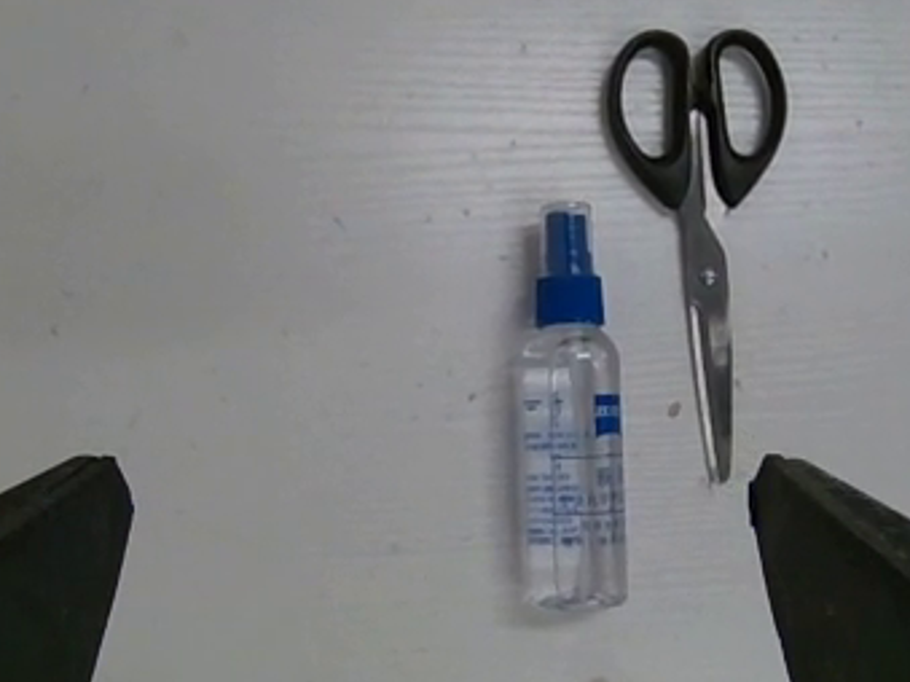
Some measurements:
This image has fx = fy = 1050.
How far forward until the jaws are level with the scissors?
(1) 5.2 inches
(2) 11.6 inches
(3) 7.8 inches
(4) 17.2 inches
3
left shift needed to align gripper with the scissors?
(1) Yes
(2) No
2
